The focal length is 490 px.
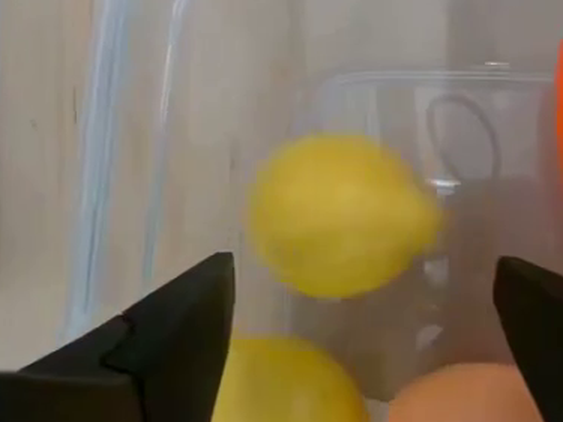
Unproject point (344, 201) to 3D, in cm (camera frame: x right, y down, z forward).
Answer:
(1.6, -0.2, 12.1)

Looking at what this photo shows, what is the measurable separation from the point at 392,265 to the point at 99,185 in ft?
0.401

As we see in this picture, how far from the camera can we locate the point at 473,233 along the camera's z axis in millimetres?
139

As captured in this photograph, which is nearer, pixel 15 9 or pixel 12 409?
pixel 12 409

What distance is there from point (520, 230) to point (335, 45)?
3.17 inches

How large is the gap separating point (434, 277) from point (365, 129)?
0.164 ft

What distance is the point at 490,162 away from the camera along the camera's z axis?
0.137 metres

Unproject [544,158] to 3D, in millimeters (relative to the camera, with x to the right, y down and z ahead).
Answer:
(74, -15, 132)

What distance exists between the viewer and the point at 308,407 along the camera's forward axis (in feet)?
0.401

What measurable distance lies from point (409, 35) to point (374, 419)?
118 mm

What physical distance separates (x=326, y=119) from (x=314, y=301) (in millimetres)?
59

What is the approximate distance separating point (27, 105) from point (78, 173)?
1.61 inches

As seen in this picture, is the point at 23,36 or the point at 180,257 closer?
the point at 180,257

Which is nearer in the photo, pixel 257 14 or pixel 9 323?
pixel 257 14

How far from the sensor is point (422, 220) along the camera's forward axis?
12.7 centimetres

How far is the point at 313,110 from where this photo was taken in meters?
0.159

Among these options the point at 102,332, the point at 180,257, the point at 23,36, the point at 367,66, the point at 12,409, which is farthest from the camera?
the point at 23,36

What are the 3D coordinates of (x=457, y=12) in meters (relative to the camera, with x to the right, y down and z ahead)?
(0.053, -0.060, 0.141)

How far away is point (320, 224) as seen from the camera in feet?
0.400

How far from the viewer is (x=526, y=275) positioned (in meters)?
0.093

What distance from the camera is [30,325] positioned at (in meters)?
0.208

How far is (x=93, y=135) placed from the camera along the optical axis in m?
0.195

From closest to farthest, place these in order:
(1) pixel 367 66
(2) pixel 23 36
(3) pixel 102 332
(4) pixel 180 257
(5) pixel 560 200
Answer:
1. (3) pixel 102 332
2. (5) pixel 560 200
3. (1) pixel 367 66
4. (4) pixel 180 257
5. (2) pixel 23 36
